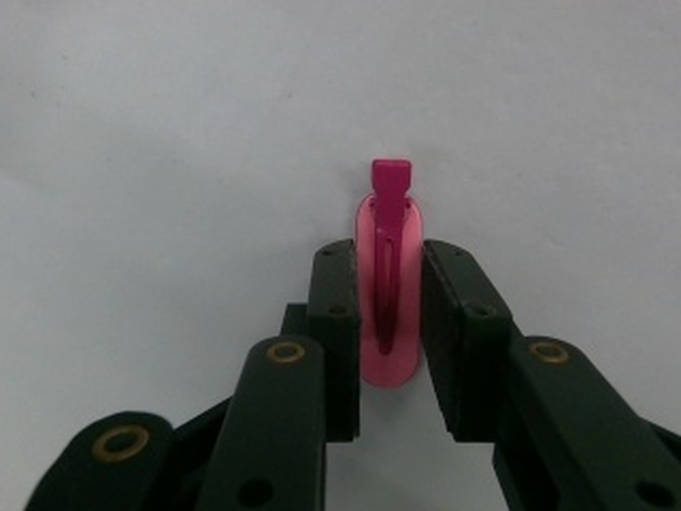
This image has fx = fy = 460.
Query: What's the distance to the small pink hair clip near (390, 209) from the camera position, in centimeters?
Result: 8.6 cm.
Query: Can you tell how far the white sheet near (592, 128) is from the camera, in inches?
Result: 4.1 in.
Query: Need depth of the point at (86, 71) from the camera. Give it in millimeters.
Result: 110 mm.
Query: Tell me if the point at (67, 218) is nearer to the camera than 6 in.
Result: Yes.
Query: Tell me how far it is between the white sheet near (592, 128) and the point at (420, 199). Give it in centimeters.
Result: 4.3 cm.
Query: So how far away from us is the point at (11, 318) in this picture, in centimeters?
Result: 11.6 cm.
